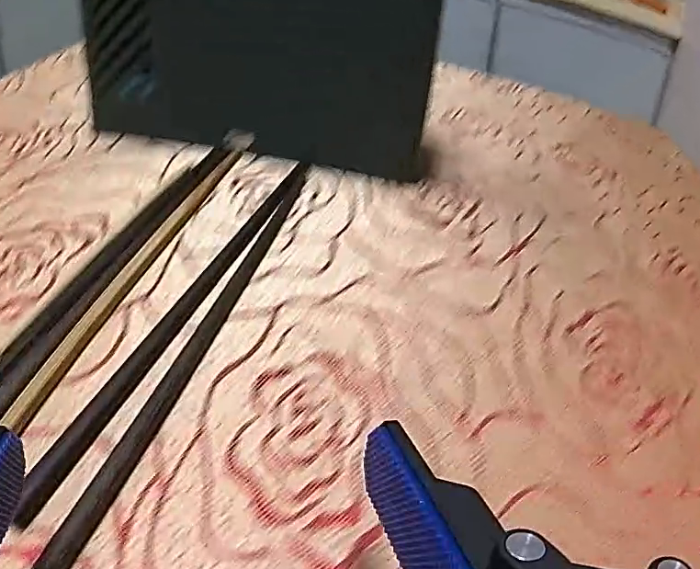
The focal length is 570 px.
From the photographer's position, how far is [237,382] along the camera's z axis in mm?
185

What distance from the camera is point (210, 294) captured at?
0.219 m

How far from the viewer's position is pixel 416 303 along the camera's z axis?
23.6cm

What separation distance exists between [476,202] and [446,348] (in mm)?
130

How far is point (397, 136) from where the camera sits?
0.304m

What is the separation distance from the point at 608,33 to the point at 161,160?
1016mm

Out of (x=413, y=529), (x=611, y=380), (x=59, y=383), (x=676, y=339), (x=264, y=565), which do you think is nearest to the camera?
(x=413, y=529)

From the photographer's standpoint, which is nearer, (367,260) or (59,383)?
(59,383)

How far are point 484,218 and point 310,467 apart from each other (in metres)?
0.190

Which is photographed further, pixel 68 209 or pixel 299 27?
pixel 299 27

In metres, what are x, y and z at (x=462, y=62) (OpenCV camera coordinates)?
(0.248, -0.441, 1.078)

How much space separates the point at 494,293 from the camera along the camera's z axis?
0.825 ft

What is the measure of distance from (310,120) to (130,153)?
0.354ft

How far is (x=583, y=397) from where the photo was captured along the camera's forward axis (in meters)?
0.208

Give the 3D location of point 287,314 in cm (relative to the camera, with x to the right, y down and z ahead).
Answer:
(-2.4, 1.2, 21.7)

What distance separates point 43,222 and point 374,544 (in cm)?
20.7

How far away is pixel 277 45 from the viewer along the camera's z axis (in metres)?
0.281

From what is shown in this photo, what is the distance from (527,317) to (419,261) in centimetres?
5.6

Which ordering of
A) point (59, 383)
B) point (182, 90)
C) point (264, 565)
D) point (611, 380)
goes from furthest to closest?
1. point (182, 90)
2. point (611, 380)
3. point (59, 383)
4. point (264, 565)

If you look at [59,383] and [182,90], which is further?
[182,90]

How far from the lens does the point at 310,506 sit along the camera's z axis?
153 mm

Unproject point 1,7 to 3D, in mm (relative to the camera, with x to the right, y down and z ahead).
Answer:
(-556, -483, 739)

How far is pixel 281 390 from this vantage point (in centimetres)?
18.7
